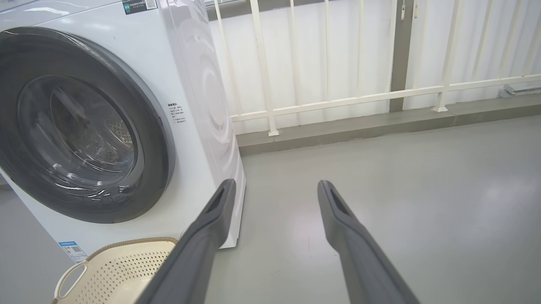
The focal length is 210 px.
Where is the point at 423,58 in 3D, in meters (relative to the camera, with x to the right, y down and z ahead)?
(0.891, -0.532, 1.169)

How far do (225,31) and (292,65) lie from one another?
0.40 metres

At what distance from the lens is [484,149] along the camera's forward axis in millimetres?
924

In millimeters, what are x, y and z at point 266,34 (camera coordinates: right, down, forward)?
(-13, -626, 1118)

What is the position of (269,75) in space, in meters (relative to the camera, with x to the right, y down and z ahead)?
(0.000, -0.432, 1.206)

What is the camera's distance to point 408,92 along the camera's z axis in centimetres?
121.2

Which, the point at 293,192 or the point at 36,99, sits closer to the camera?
the point at 36,99

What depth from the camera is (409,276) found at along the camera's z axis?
48.9 cm

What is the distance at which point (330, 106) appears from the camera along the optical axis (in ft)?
4.08

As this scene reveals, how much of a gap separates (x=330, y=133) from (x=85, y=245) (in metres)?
1.21

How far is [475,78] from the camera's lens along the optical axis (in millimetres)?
1180

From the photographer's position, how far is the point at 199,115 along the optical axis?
0.49 metres

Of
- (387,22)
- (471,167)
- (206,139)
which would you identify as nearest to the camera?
(206,139)

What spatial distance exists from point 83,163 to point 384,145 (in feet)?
4.24

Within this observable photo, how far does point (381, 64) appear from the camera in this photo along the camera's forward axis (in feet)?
3.93

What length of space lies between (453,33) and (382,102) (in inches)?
19.40

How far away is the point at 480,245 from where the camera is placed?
0.52 metres

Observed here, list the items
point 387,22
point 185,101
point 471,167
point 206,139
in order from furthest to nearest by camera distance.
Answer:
point 387,22 > point 471,167 > point 206,139 > point 185,101

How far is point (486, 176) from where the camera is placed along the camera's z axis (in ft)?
2.50

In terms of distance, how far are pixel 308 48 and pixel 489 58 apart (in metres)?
1.07

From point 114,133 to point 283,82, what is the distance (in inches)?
35.82

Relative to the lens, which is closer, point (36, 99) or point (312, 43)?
point (36, 99)

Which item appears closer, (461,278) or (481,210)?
(461,278)
